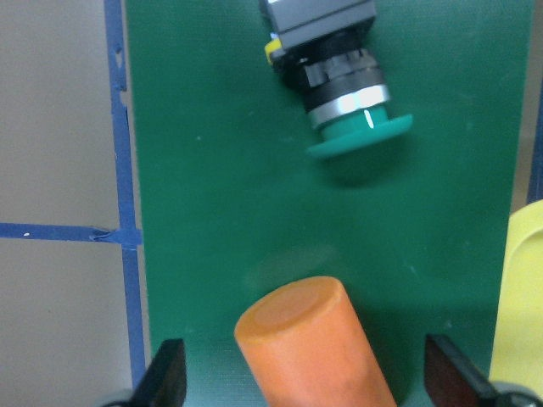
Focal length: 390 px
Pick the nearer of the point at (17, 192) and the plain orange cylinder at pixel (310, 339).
The plain orange cylinder at pixel (310, 339) is in front.
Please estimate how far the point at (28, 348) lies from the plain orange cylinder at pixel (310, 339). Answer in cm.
I'd say 23.6cm.
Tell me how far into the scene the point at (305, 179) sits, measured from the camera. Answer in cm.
15.8cm or so.
